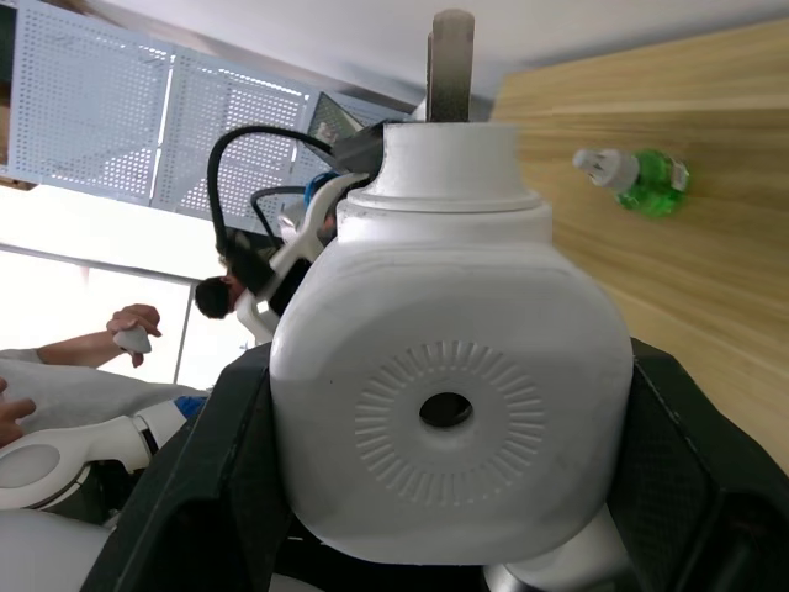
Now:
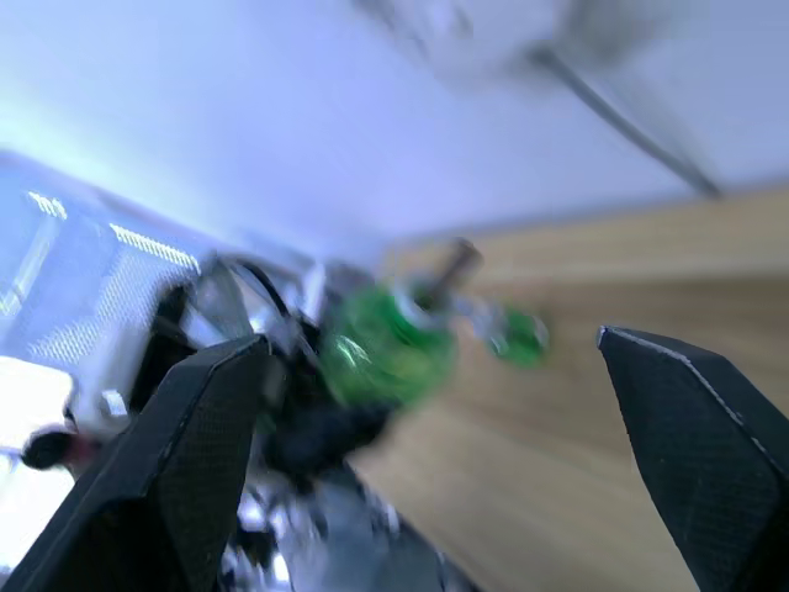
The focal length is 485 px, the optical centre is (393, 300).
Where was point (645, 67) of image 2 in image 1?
out of view
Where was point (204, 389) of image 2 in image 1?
on the gripper
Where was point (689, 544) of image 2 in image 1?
on the gripper
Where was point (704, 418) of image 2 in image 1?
on the gripper
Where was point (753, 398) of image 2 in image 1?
on the gripper
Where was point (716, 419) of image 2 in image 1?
on the gripper
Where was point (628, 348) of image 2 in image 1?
on the gripper
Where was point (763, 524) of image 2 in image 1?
on the gripper
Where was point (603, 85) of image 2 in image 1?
out of view
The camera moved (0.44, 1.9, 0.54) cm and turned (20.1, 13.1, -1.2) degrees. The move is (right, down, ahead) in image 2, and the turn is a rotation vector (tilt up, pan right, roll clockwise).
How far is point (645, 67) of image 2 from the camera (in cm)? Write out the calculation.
Same point in image 1: out of view, so can't triangulate
Estimated depth ≈ 25.5 cm
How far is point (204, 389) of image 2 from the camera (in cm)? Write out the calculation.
Same point in image 1: it moves with the camera, so can't triangulate
Estimated depth ≈ 7.3 cm
